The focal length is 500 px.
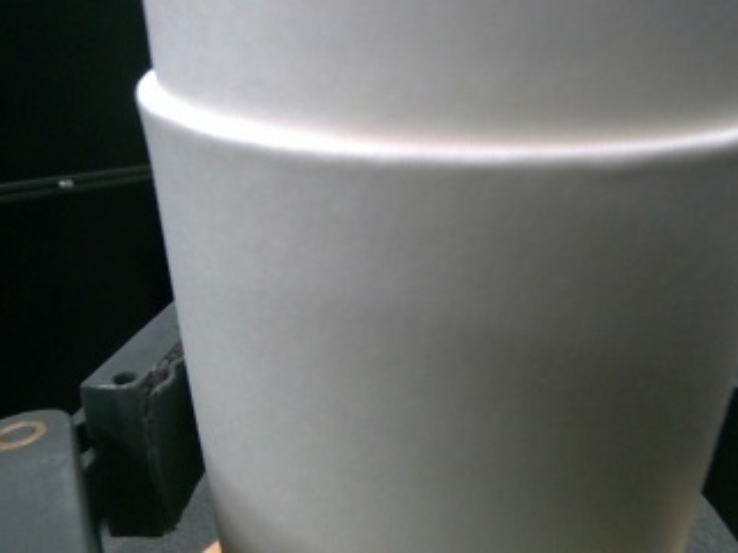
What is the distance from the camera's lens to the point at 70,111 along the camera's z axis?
1.129m

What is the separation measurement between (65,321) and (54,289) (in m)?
0.080

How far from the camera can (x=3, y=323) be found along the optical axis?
1106mm

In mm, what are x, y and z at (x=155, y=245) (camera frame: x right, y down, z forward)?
(-546, -80, 1310)

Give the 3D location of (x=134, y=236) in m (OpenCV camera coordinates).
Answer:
(-0.580, -0.101, 1.269)

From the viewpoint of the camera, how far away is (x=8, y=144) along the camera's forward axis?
1.064 metres

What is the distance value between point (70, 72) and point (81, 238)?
0.365 meters

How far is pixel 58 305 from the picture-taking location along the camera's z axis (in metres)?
1.171

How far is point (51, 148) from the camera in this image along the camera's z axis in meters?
1.120

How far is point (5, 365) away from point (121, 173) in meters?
0.490

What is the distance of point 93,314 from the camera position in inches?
48.17

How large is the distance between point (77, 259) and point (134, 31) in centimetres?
55.1

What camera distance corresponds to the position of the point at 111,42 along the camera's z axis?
1162mm

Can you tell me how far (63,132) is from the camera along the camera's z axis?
3.699ft

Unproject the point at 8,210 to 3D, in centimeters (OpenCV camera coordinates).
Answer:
(-76.1, -13.9, 108.6)

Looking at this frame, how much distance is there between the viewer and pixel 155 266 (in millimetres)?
1317
